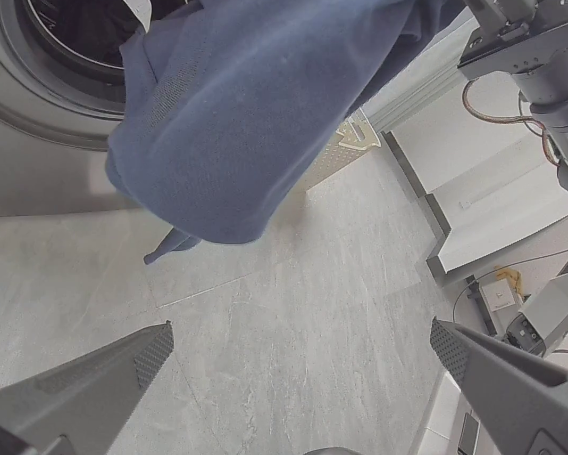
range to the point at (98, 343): 43.2cm
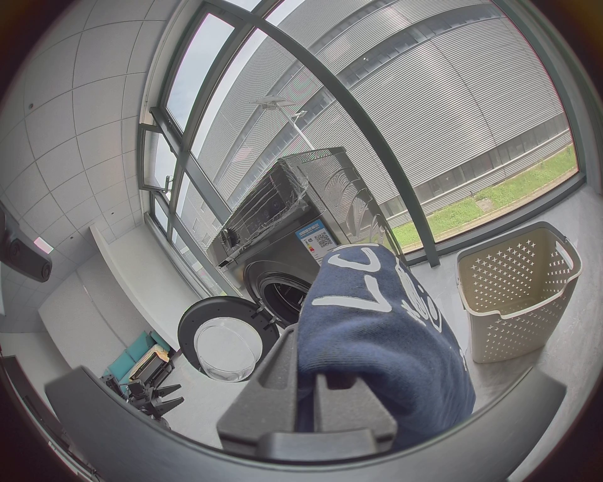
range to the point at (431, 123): 58.1cm
